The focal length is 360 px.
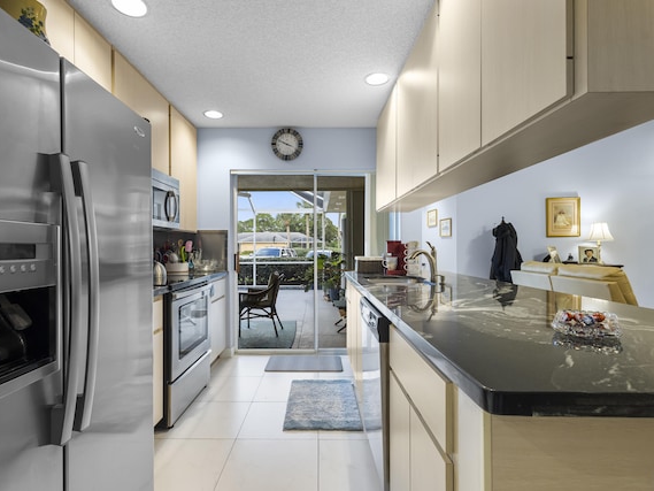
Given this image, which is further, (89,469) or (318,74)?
(318,74)

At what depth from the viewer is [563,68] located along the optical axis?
2.97 ft

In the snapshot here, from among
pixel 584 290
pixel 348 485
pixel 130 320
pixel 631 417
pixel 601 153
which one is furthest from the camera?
pixel 601 153

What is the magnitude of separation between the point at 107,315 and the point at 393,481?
1236 mm

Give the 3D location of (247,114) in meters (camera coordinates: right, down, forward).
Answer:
(-0.77, -1.26, 3.40)

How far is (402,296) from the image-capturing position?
1.71 meters

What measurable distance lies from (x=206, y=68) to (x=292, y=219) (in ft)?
7.02

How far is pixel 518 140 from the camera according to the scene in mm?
1254

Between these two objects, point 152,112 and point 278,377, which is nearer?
point 152,112

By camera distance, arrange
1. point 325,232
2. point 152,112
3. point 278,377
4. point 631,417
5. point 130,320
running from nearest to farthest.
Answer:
point 631,417 → point 130,320 → point 152,112 → point 278,377 → point 325,232

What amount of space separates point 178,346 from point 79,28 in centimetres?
195

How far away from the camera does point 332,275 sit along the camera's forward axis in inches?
169

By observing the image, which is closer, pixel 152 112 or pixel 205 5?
pixel 205 5

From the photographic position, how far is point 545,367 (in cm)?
69

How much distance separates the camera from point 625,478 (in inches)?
23.9

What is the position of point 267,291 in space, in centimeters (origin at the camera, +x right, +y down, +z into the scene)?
(-74, 56, 433)

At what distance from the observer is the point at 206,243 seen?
150 inches

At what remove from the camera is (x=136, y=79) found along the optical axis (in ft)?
8.04

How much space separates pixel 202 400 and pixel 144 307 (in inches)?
65.4

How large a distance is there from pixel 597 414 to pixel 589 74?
75cm

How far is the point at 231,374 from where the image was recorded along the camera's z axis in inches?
131

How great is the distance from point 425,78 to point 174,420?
2608mm

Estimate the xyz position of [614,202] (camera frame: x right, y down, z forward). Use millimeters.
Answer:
(3997, -593, 5131)
